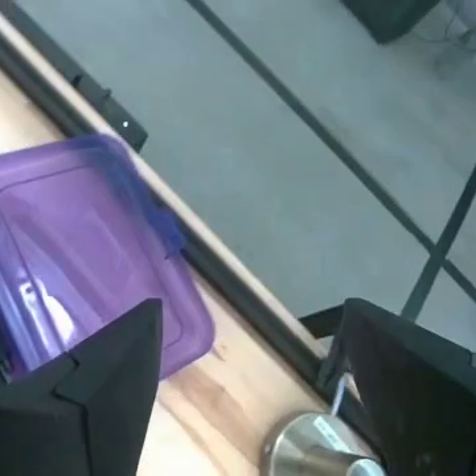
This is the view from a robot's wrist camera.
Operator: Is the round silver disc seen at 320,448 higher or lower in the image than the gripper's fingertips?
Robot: The round silver disc seen at 320,448 is lower in the image.
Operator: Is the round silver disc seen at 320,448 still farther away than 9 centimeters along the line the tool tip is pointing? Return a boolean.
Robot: True
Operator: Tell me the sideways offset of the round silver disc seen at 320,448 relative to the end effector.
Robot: 8.1 centimeters to the right to line up with the round silver disc seen at 320,448.
